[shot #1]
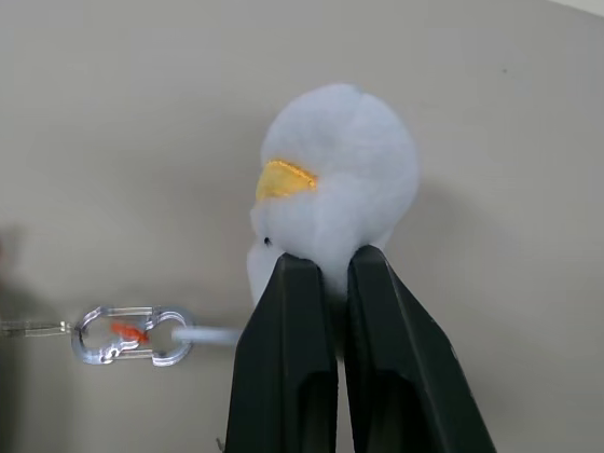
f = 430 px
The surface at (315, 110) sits 9.2 centimeters from the camera.
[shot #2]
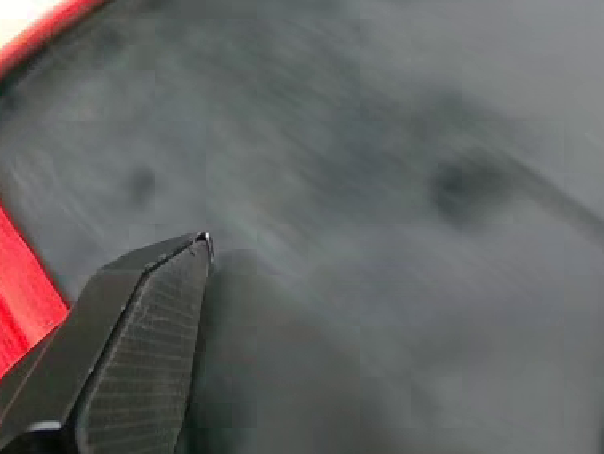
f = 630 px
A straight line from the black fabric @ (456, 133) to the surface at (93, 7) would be 8.6 centimeters long.
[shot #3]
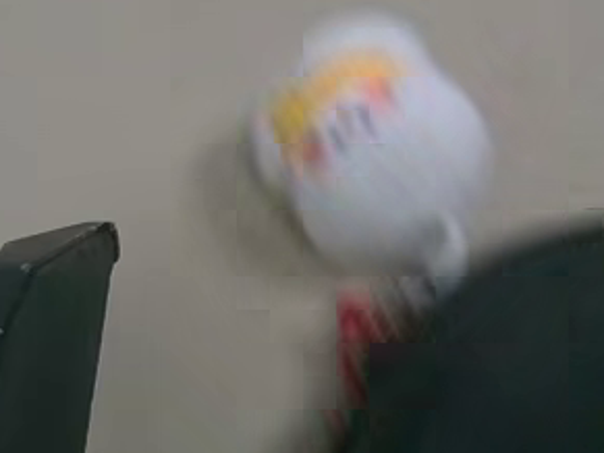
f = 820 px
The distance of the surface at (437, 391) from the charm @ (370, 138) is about 6.6 centimeters.
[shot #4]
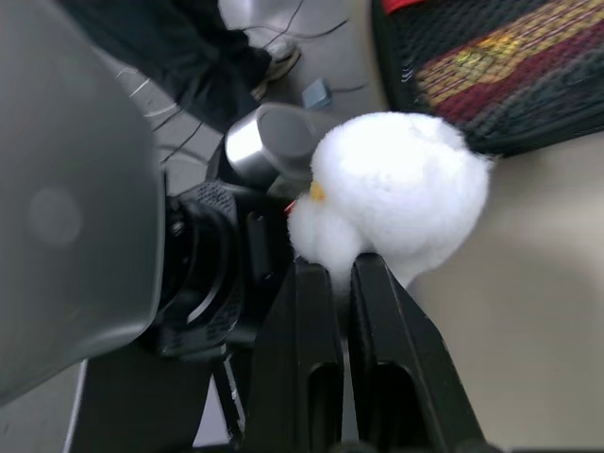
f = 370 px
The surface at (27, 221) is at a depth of 7.0 centimeters.
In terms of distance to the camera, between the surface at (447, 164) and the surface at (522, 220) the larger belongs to the surface at (522, 220).
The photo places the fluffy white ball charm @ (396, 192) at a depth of 7.7 centimeters.
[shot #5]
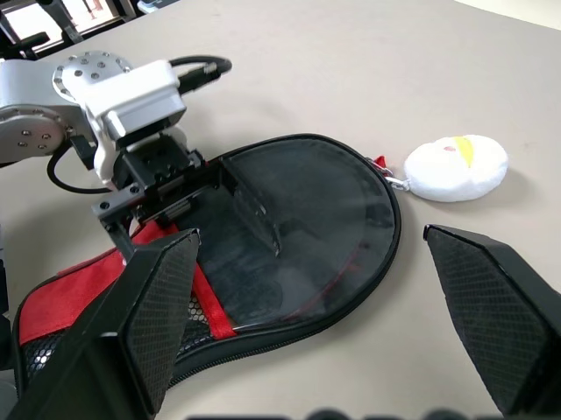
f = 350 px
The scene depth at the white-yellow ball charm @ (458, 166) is 24.5 centimeters.
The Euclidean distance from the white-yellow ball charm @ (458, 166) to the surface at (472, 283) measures 19.1 centimeters.
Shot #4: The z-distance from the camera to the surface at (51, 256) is 7.4 centimeters.
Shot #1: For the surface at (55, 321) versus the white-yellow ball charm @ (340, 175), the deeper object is the surface at (55, 321).
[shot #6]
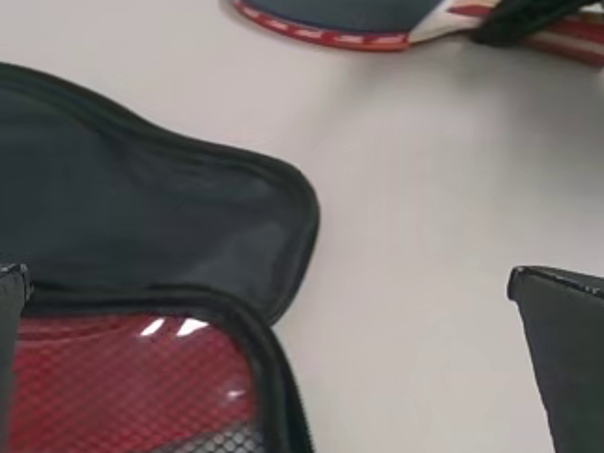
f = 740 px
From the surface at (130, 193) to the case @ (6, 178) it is 6.3 centimeters.
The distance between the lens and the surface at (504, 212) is 34.8 centimeters.
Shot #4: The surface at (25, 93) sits 6.8 centimeters from the camera.
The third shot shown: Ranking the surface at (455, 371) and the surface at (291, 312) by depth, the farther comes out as the surface at (291, 312).
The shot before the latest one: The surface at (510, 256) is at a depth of 7.5 centimeters.
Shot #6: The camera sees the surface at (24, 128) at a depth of 38.1 centimeters.
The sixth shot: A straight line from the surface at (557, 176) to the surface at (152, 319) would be 21.1 centimeters long.
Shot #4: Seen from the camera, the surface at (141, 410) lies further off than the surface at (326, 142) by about 3.6 centimeters.
